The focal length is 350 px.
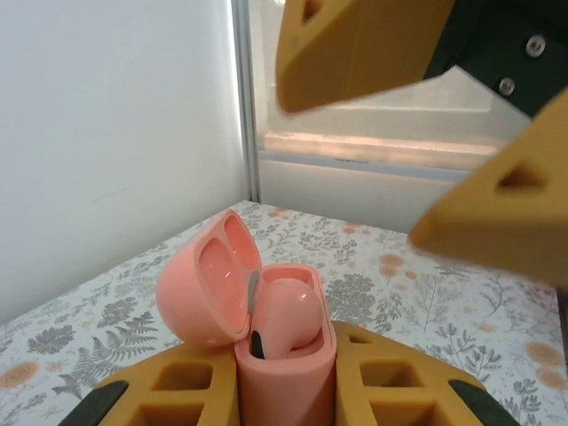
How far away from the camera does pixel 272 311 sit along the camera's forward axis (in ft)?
0.253

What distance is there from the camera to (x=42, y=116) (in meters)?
0.555

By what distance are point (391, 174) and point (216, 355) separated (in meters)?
0.807

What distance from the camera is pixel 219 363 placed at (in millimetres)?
72

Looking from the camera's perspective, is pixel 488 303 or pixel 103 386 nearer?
pixel 103 386

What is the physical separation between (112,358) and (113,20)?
1.854 ft

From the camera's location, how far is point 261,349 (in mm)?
72

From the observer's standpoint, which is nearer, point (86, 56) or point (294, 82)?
point (294, 82)

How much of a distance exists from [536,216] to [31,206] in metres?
0.681

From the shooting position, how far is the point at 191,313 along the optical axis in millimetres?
66

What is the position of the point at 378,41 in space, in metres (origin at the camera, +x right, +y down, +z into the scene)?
(0.024, -0.042, 0.084)

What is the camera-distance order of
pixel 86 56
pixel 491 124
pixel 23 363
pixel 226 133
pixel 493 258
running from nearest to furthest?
pixel 493 258
pixel 23 363
pixel 86 56
pixel 491 124
pixel 226 133

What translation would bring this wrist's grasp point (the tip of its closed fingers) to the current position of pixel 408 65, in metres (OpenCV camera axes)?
(0.036, -0.078, 0.009)

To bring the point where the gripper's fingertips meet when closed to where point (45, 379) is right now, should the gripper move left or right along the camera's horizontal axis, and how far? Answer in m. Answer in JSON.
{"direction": "left", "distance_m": 0.293}

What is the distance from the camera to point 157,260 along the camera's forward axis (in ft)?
2.258

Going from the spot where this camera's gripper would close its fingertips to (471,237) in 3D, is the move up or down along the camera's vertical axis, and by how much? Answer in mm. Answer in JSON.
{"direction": "up", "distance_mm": 31}

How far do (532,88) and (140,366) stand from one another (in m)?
0.132

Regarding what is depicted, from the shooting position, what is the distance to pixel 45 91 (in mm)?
552

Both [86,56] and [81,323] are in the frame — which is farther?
[86,56]

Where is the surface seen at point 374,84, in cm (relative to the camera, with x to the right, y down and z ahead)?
(2.7, -3.6, 9.8)

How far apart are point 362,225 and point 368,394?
746mm

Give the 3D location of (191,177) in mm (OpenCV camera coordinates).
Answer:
(-216, -85, 847)

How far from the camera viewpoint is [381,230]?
76.6 cm

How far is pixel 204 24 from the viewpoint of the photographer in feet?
2.598

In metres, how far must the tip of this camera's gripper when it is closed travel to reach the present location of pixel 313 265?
0.558

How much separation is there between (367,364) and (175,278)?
0.141 feet

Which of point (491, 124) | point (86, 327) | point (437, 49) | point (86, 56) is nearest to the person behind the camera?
point (437, 49)
